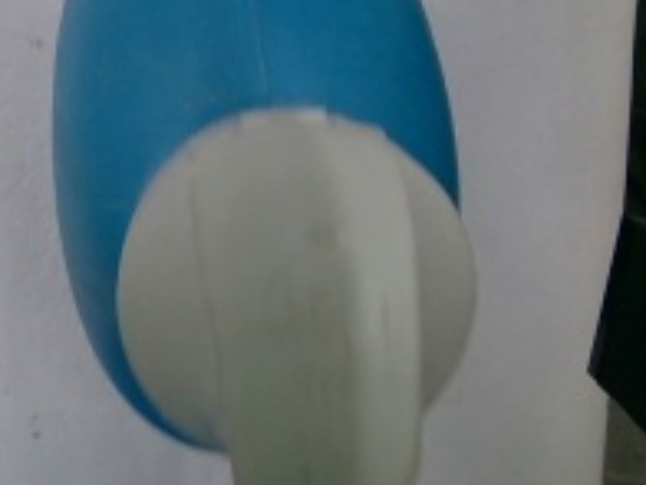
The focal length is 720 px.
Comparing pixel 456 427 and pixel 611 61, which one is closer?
pixel 611 61

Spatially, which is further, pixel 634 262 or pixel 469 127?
pixel 469 127

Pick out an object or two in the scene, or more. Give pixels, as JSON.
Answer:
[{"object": "cap", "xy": [301, 324]}]

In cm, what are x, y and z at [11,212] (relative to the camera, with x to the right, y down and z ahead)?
(-10.9, -1.0, 23.7)

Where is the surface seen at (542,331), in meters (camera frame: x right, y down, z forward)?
(0.080, 0.033, 0.288)

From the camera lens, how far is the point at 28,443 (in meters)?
0.259

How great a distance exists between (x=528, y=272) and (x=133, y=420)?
0.515 ft

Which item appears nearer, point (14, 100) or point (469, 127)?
point (14, 100)

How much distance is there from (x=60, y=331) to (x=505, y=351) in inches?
6.56

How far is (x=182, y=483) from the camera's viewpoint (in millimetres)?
275

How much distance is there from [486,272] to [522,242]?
0.017 m

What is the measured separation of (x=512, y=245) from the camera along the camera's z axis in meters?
0.277

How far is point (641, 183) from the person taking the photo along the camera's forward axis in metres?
0.413

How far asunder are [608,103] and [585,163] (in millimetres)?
22

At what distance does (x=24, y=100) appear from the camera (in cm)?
22.9

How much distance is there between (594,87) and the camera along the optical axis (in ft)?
0.881

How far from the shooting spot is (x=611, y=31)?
0.265 m

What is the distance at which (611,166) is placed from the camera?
0.277 m
